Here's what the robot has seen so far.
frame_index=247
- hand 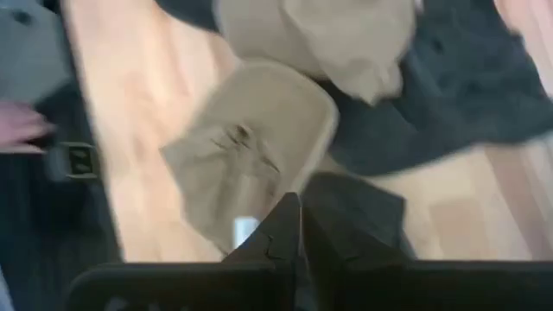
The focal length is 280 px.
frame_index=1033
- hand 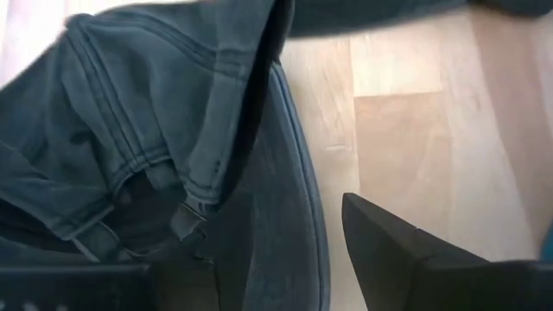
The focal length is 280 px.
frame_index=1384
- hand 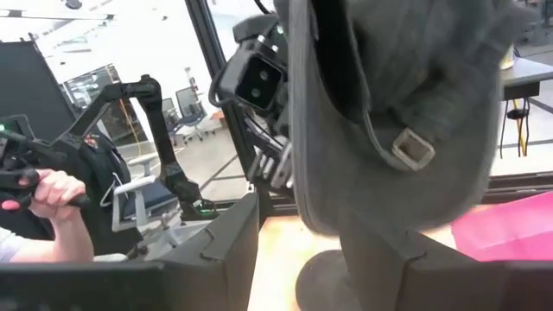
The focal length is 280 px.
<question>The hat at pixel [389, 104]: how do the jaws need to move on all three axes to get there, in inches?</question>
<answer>2.7 in to the right, 0.9 in up and 3.6 in forward to reach the hat at pixel [389, 104].</answer>
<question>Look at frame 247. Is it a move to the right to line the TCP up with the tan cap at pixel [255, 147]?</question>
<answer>nope</answer>
